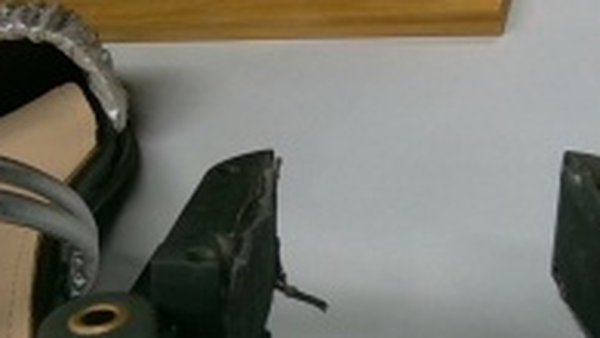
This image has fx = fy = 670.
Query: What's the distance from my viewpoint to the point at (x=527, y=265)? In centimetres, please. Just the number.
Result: 14.7
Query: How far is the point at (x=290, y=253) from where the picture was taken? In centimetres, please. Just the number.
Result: 17.1
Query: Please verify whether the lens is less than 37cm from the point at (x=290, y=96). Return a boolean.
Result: True
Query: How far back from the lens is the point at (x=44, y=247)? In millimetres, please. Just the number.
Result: 139
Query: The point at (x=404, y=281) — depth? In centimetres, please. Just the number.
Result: 15.4
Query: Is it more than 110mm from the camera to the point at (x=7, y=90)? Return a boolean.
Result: True
